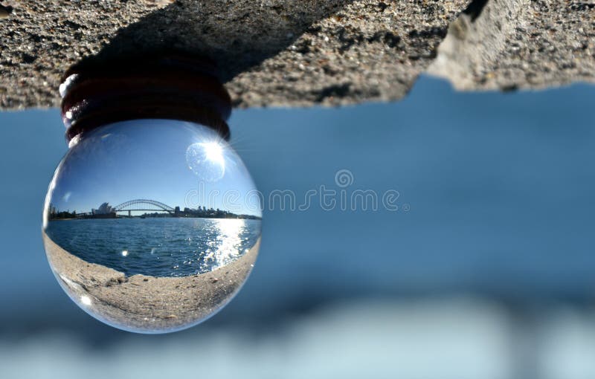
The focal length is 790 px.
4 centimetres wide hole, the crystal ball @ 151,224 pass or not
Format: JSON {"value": false}
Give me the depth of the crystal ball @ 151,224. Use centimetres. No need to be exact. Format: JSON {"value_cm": 29}
